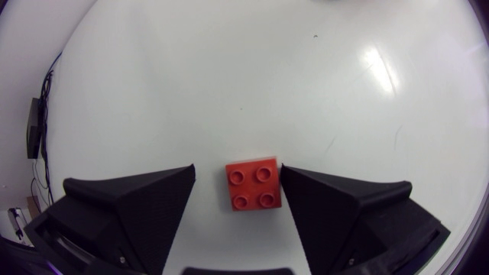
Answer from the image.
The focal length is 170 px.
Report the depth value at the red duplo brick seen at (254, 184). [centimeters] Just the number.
10.0
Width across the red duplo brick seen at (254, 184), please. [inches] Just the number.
1.2
